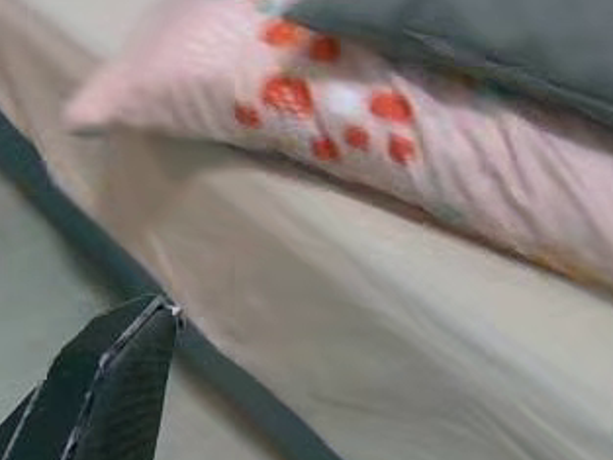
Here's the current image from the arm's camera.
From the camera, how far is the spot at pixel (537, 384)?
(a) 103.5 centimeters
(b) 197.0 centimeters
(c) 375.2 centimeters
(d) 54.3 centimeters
(d) 54.3 centimeters
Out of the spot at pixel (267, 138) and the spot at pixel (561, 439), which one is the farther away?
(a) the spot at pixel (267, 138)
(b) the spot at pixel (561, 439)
(a) the spot at pixel (267, 138)
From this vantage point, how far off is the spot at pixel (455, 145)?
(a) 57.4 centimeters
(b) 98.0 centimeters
(a) 57.4 centimeters
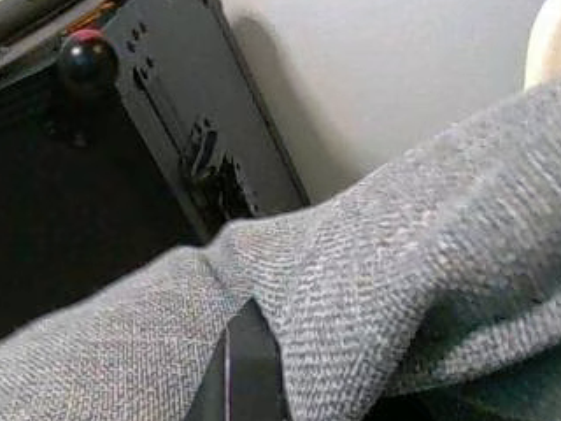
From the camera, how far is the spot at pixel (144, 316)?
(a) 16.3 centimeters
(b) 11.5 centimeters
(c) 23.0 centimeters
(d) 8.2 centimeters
(b) 11.5 centimeters
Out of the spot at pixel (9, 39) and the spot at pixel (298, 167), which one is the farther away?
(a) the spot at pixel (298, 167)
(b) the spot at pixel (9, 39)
(a) the spot at pixel (298, 167)
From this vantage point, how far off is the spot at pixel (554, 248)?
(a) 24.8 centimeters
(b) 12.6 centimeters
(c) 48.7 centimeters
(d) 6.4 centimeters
(d) 6.4 centimeters
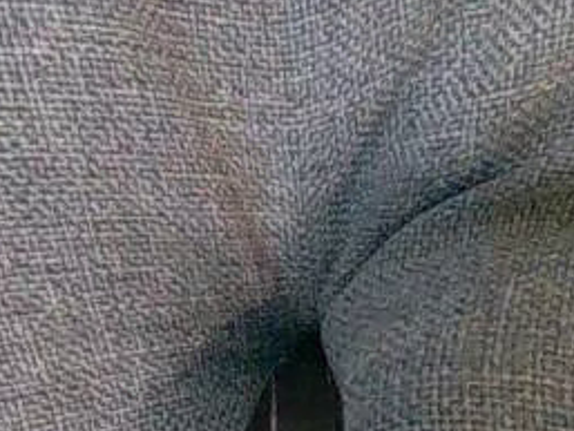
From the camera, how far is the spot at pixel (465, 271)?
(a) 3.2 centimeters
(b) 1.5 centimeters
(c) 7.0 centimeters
(c) 7.0 centimeters
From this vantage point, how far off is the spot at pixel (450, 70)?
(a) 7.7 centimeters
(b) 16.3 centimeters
(a) 7.7 centimeters
